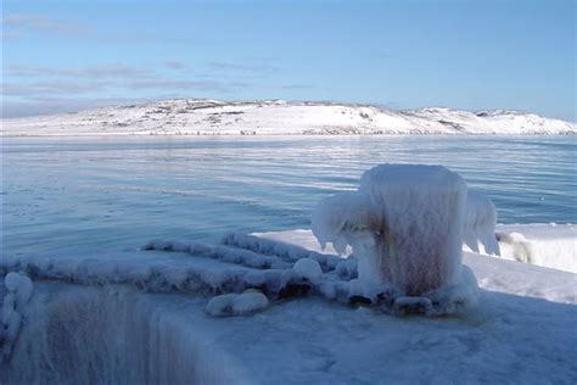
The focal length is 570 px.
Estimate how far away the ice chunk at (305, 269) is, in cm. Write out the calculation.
Opposite edges: (295, 263), (321, 276)
True size ≈ 21.6 cm
Apparent size = sqrt((321 - 295)^2 + (276 - 263)^2) = 29 px
Depth = focal length * true size / apparent size = 570 * 21.6 / 29 = 424.6 cm
